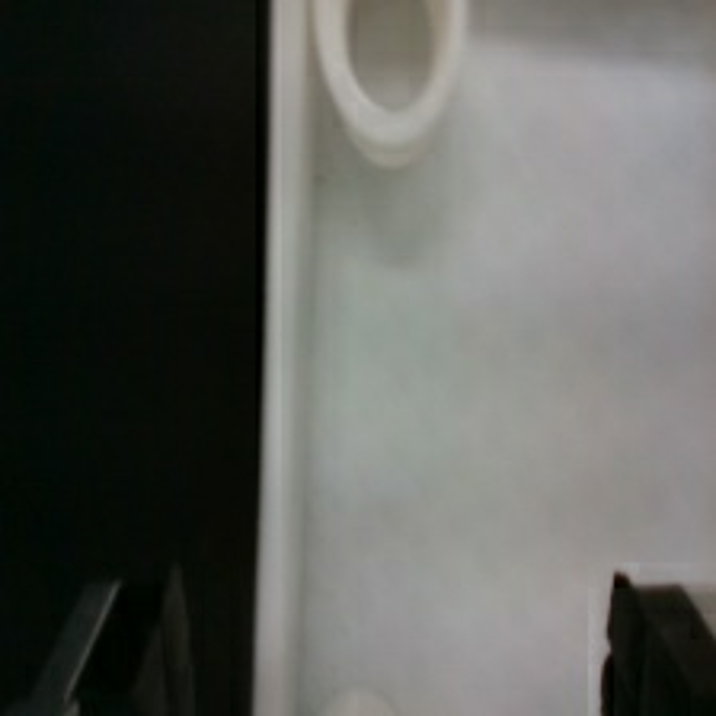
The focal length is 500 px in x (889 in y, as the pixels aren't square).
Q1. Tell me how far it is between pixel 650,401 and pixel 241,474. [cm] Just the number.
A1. 11.3

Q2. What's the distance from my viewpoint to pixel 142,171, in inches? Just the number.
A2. 5.6

